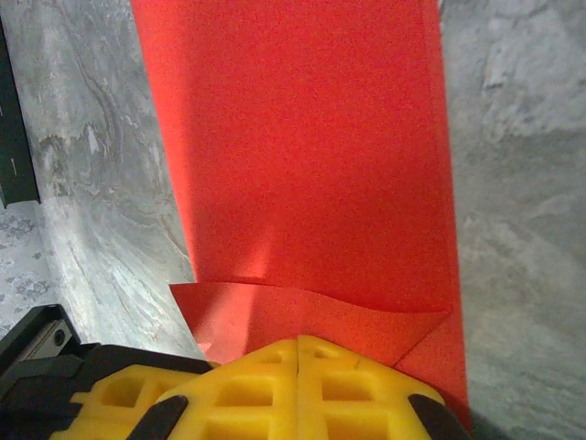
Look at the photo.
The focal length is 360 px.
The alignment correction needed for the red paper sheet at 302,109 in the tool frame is 1mm to the right and 60mm up.
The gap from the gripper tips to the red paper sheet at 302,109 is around 62mm.
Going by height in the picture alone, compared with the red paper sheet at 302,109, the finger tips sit lower.
